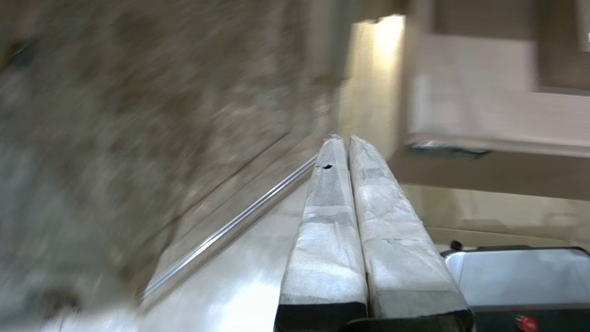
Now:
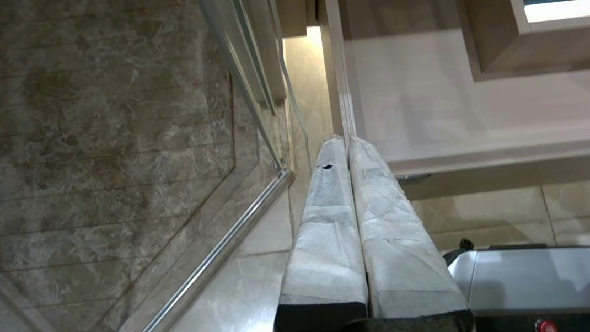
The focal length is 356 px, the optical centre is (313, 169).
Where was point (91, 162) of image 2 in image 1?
[161, 103]
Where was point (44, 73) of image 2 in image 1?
[134, 16]
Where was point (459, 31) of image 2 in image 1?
[533, 43]
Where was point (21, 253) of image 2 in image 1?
[88, 171]
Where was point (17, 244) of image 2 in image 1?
[86, 161]
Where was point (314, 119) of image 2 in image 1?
[368, 104]
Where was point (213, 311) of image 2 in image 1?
[247, 255]
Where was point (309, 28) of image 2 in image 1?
[388, 17]
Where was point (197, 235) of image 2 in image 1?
[245, 185]
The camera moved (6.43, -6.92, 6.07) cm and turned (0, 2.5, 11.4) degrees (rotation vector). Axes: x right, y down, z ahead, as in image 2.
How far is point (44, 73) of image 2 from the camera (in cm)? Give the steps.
Match in image 1: (134, 16)
Lens distortion: small
Without the rotation = (134, 16) rotated by (0, -2.5, -11.4) degrees = (86, 53)
Disparity in x = 86 − 44 = 42 px
Pixels from centre = 86 − 313 = -227 px
Depth = (focal length × move right − pixels from centre × move ahead) ÷ disparity = (356 × 6.43 − (-227) × 6.07) ÷ 42 = (2289.08 − (-1377.89)) ÷ 42 = 3666.97 ÷ 42 = 87.3 cm
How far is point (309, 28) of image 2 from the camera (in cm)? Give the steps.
Match in image 1: (388, 17)
Lens distortion: small
Without the rotation = (388, 17) rotated by (0, -2.5, -11.4) degrees = (341, 8)
Disparity in x = 341 − 309 = 32 px
Pixels from centre = 341 − 313 = 28 px
Depth = (focal length × move right − pixels from centre × move ahead) ÷ disparity = (356 × 6.43 − 28 × 6.07) ÷ 32 = (2289.08 − 169.96) ÷ 32 = 2119.12 ÷ 32 = 66.2 cm
